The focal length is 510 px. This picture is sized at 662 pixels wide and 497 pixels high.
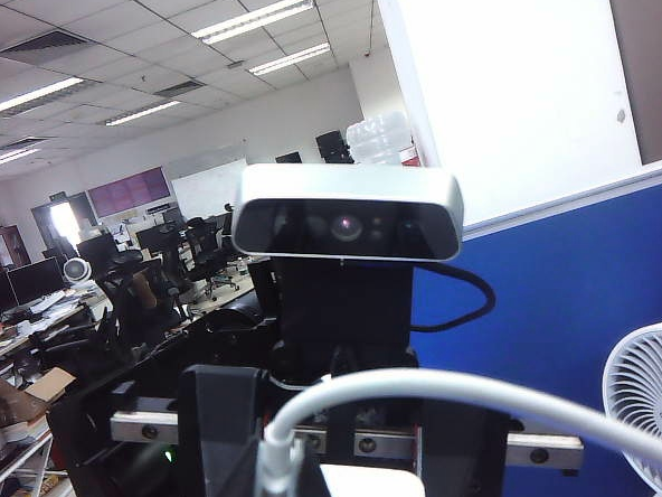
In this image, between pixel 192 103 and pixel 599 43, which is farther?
pixel 192 103

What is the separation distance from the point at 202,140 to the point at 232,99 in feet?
2.126

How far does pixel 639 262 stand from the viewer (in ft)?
2.125

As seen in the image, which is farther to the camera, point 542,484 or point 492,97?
point 492,97

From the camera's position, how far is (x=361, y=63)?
669.1cm

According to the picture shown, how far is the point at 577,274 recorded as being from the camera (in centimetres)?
65.1

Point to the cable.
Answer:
(444, 390)

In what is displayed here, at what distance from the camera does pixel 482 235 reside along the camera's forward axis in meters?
0.644

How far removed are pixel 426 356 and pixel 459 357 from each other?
4.2cm

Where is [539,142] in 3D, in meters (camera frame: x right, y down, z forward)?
(0.557, -0.282, 1.370)

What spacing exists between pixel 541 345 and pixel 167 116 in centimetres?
659.4

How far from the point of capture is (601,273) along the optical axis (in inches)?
25.62

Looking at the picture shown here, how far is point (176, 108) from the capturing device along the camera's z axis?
6533 millimetres

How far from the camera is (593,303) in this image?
657 millimetres

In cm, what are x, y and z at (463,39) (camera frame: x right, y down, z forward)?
(34.2, -53.9, 132.6)

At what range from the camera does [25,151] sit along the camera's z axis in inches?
253.15

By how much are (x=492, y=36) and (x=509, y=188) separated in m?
0.395

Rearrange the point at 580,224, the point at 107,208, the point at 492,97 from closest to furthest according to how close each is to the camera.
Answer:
1. the point at 580,224
2. the point at 492,97
3. the point at 107,208
